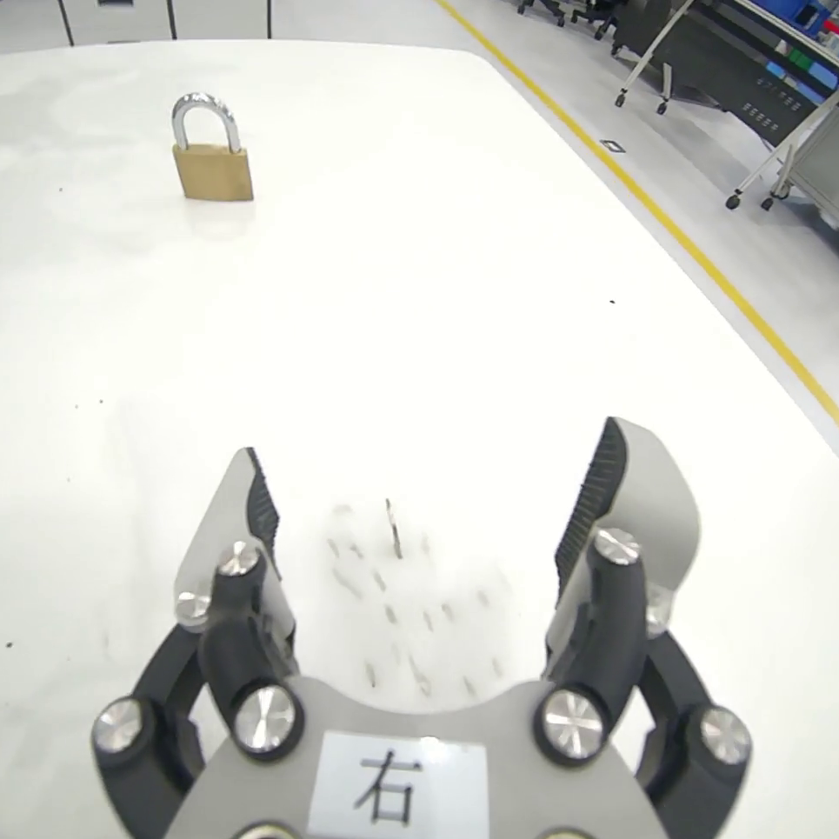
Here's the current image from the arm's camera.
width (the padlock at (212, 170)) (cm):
4
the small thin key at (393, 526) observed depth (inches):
7
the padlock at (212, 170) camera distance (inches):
10
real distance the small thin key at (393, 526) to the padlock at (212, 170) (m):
0.26
